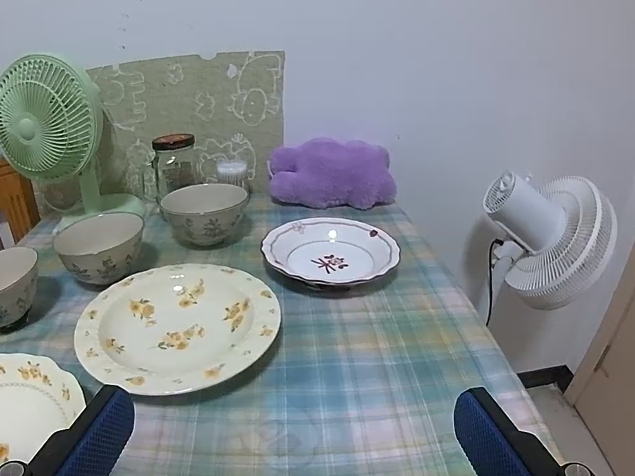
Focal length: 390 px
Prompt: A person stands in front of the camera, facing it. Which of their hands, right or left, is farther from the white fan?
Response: right

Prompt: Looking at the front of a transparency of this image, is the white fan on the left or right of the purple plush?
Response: right

